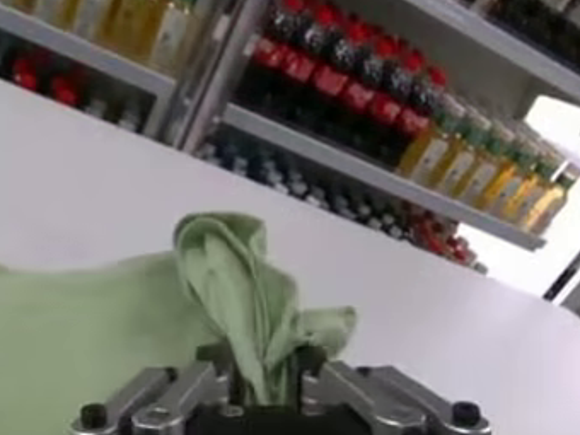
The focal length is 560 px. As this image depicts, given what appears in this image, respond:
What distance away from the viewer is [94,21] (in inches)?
38.46

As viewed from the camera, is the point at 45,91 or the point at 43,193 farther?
the point at 45,91

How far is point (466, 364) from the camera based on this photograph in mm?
504

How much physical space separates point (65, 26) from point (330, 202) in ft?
2.397

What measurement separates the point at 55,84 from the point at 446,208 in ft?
2.930

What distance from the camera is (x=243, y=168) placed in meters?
1.309

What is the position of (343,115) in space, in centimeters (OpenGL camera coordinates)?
(10.9, 21.3, -119.8)

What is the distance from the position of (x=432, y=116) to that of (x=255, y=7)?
0.524 m

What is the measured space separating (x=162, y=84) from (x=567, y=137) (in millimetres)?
1316

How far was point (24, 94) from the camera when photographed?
0.500 metres

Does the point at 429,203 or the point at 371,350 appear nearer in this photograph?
the point at 371,350

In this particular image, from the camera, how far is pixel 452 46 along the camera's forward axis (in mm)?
1536

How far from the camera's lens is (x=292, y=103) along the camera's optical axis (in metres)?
1.161

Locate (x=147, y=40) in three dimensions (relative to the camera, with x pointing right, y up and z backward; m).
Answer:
(-0.266, 0.329, -1.023)

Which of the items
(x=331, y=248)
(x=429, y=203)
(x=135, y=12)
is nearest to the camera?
(x=331, y=248)

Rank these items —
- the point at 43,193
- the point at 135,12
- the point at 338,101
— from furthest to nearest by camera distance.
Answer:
the point at 338,101 > the point at 135,12 > the point at 43,193

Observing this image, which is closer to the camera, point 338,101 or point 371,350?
point 371,350

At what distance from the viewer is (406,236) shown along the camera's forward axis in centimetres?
145.0

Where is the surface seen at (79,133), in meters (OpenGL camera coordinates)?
(-0.191, 0.075, -0.491)

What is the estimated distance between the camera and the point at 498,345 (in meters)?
0.579

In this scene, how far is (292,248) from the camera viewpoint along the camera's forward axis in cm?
52.3

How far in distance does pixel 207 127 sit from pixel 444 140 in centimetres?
54.7

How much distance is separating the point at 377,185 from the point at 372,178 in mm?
21
